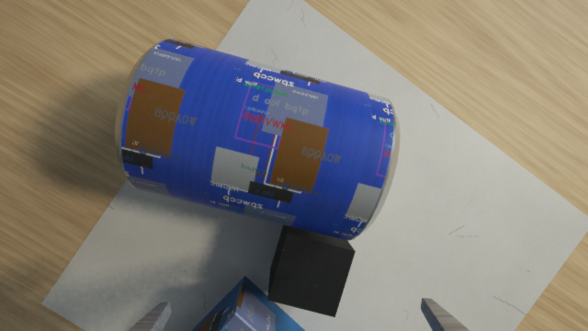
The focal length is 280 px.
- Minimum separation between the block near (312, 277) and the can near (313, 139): 0.5 centimetres
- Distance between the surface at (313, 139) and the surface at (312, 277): 8.0 centimetres
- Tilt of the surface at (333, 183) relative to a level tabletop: 15°
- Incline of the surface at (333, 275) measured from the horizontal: 0°
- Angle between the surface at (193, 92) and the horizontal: 17°
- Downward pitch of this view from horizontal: 85°
